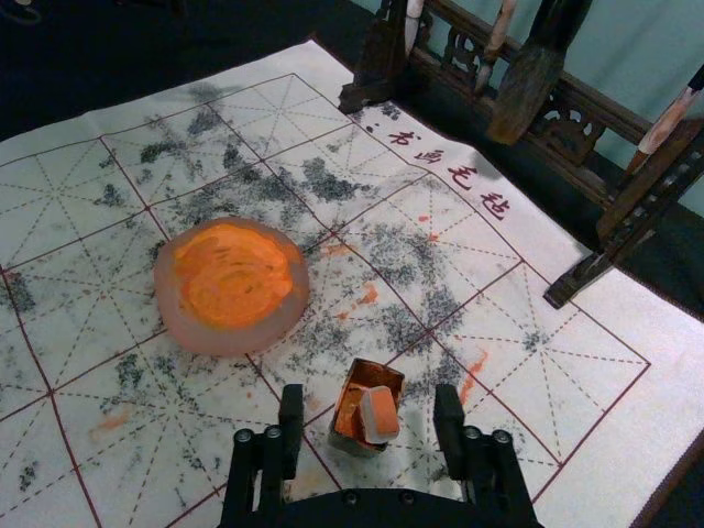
(1) Estimate the distance from the camera to the orange ink at (231, 266). I need it in inches.
Solution: 10.9
(2) Any idea how wide the orange ink at (231, 266) is? I need it in inches.
Solution: 2.7
